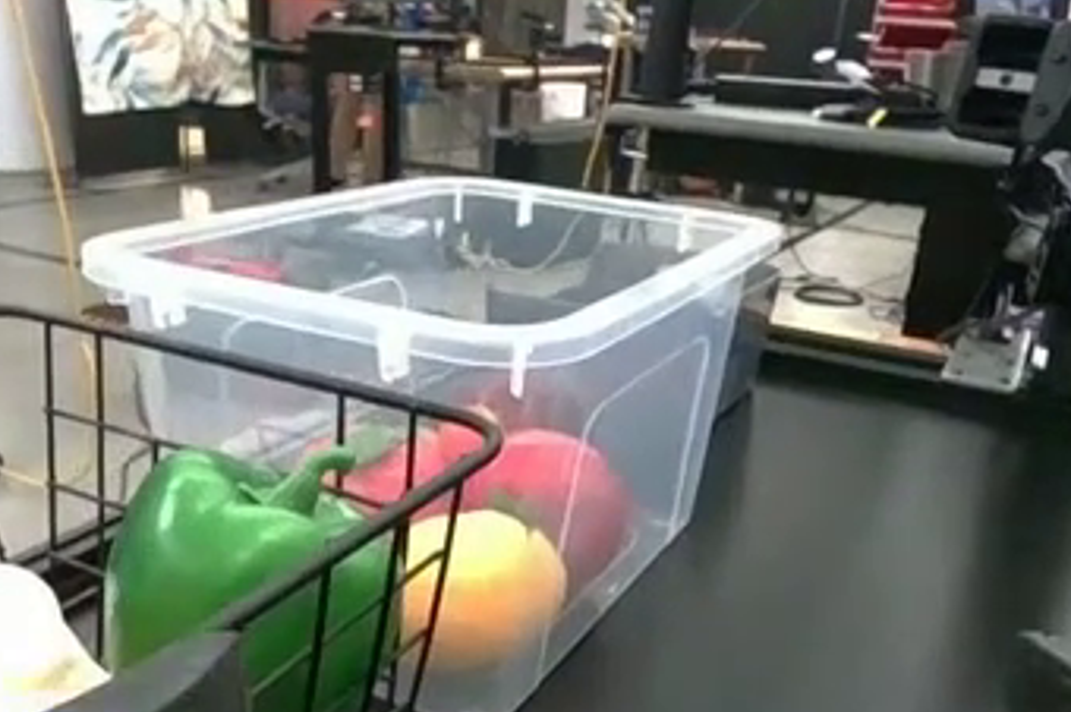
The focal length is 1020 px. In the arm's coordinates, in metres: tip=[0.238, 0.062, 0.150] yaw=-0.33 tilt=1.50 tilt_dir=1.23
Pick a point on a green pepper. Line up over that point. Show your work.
Green pepper: pixel (222, 530)
Going straight down, the gripper lands: below the image
Error right in the image ≈ -0.082 m
Error up in the image ≈ 0.126 m
Image right, in the arm's axes = (cos(yaw), sin(yaw)) = (cos(-0.33), sin(-0.33)) = (0.946, -0.324)
Image up, in the arm's axes = (-sin(yaw), cos(yaw)) = (0.324, 0.946)
Move = error right · image right + error up · image up = -0.082 · (0.946, -0.324) + 0.126 · (0.324, 0.946) = (-0.037, 0.146) m
Target = tip + move = (0.238, 0.062) + (-0.037, 0.146) = (0.201, 0.208) m
Length of the move = √((-0.037)² + 0.146²) = 0.151 m
Lined up already (within 0.02 m)? 0.151 ≥ 0.02, so no
